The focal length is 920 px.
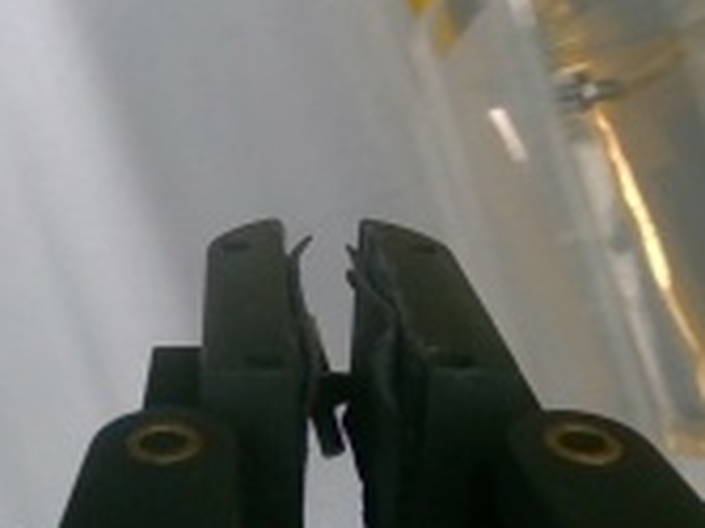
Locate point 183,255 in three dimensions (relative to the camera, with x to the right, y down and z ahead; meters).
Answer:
(-0.078, -0.004, 0.413)

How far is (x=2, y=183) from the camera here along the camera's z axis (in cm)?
40.1

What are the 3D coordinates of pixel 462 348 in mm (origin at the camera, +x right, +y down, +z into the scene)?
(10, 8, 87)

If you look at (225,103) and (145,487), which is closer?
(145,487)

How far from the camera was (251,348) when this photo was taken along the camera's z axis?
0.086 metres

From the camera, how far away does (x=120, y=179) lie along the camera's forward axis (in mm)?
411

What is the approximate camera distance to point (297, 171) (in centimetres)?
42.6

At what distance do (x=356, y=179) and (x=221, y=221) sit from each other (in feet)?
0.216

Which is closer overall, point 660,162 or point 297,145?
point 660,162

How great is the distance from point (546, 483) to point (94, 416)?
0.358 m

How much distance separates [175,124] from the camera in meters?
0.418

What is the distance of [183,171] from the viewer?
417mm

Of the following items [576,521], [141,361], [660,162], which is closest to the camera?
[576,521]

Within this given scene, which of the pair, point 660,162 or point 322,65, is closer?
point 660,162

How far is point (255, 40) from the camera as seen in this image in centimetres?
42.8

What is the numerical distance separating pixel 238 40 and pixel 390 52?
0.072 meters

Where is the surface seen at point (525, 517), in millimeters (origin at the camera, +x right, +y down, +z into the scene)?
(13, 19, 72)

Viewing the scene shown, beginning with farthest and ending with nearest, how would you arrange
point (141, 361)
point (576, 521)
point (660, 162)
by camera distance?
point (141, 361)
point (660, 162)
point (576, 521)

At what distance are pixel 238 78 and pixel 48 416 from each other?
0.580 feet

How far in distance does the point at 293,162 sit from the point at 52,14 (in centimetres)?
13.0

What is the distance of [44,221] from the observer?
40.3 centimetres

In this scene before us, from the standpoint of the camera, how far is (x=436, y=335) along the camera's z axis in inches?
3.46

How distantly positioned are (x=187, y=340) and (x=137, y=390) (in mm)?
32
